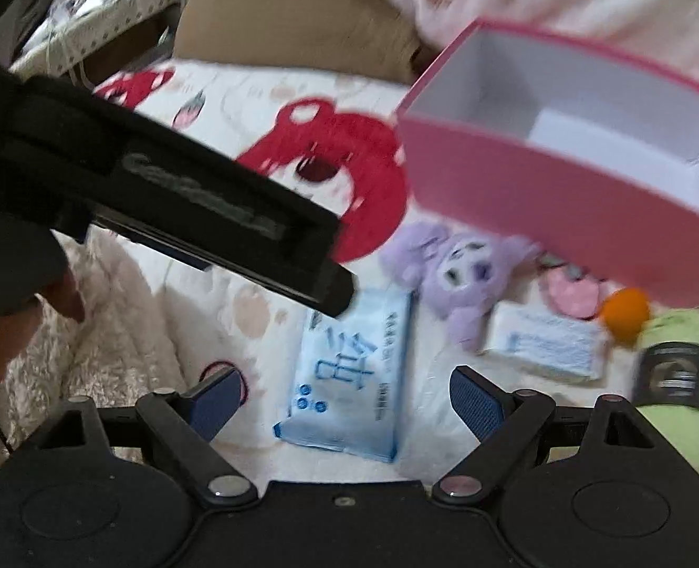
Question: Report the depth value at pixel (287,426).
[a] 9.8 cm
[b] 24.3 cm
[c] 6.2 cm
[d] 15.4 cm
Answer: b

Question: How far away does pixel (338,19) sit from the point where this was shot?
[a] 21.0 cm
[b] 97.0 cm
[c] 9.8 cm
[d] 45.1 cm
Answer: d

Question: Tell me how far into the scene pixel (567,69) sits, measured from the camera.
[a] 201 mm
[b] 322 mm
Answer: b

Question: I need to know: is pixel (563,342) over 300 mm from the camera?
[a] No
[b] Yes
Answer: a

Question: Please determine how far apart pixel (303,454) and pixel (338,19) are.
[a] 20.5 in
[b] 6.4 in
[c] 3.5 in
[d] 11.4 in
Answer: a

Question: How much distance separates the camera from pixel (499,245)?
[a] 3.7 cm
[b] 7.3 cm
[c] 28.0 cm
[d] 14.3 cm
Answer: c

